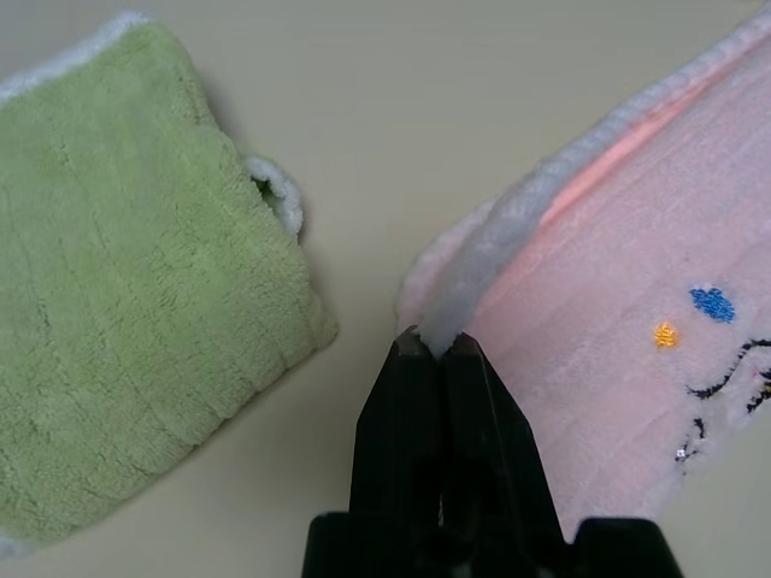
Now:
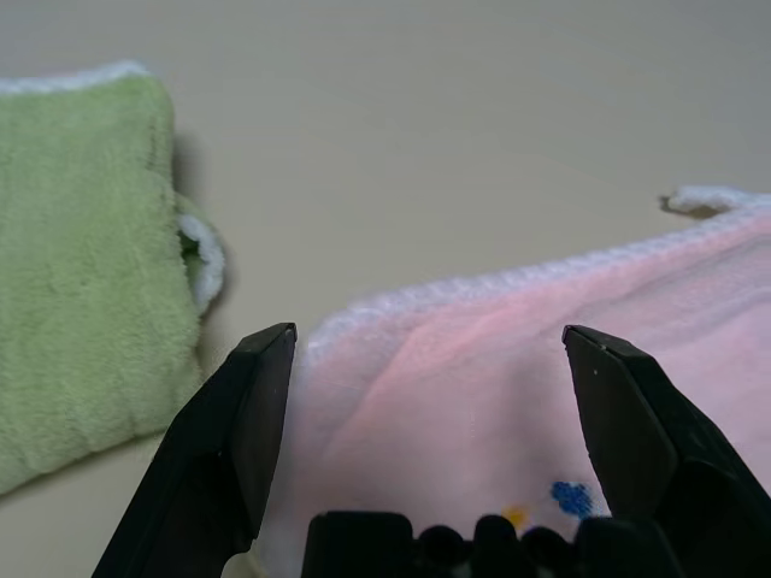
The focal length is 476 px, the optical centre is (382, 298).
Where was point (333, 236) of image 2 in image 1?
[384, 134]
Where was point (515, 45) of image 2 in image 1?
out of view
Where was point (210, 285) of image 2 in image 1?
[293, 219]
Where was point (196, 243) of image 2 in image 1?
[267, 182]
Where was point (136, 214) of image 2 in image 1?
[211, 173]
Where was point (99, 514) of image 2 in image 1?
[283, 438]
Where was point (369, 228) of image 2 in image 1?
[416, 114]
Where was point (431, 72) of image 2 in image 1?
out of view
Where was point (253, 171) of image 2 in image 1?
[278, 90]
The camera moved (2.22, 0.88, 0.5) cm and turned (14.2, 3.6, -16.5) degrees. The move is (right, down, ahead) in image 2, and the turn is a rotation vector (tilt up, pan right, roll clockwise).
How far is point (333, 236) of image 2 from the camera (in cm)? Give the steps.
In image 1: (384, 134)
Lens distortion: small
Without the rotation = (384, 134) rotated by (-14.2, -3.6, 16.5) degrees = (383, 259)
Disparity in x = 383 - 333 = 50 px
Pixels from centre = 383 - 382 = 1 px
Depth = (focal length * move right - pixels from centre * move ahead) / disparity = (476 * 2.22 - 1 * 0.5) / 50 = (1056.72 - 0.5) / 50 = 1056.22 / 50 = 21.1 cm
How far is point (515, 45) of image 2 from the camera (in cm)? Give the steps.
In image 1: out of view, so can't triangulate
Depth ~ 31.5 cm
